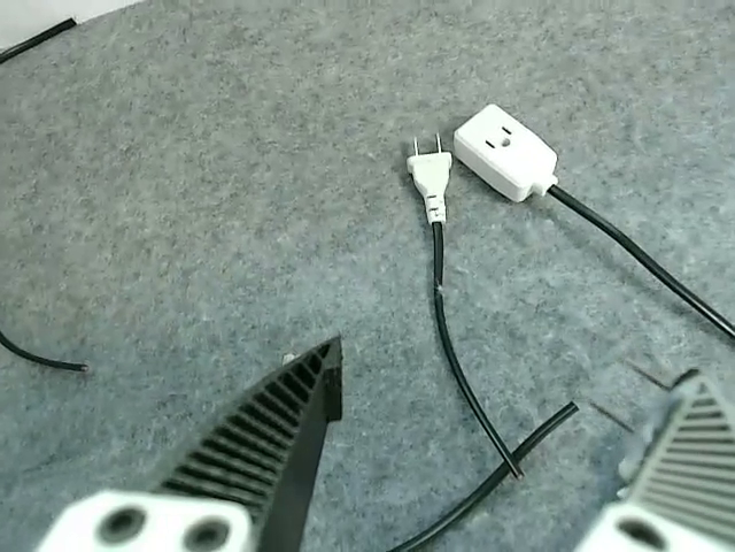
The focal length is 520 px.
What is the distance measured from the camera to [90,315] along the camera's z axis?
283 mm

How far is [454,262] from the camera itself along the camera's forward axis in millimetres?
267

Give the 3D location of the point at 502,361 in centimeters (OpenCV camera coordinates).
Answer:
(6.5, 4.1, 24.7)

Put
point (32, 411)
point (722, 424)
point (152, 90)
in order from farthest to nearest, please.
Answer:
point (152, 90), point (32, 411), point (722, 424)

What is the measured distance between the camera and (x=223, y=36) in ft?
1.113

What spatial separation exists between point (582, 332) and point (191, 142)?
244 mm

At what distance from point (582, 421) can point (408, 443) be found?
7.9 cm

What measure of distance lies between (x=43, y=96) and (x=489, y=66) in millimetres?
287

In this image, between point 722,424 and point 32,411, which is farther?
point 32,411

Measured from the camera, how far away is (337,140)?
301 mm

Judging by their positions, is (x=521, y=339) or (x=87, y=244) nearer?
(x=521, y=339)

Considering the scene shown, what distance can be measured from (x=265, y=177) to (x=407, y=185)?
82mm

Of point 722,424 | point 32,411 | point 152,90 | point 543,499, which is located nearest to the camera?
point 722,424

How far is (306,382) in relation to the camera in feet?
0.374

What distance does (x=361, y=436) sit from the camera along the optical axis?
0.800ft

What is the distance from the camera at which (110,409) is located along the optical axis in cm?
26.4

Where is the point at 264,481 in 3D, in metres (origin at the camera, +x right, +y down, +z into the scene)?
(-0.017, 0.034, 0.085)

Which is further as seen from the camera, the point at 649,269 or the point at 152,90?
the point at 152,90

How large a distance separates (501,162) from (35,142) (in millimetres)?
287

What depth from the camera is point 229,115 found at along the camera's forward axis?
0.317 metres

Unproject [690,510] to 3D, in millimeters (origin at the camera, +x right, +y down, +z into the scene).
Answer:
(45, 33, 72)

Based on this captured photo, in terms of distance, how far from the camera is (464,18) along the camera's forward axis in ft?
1.049
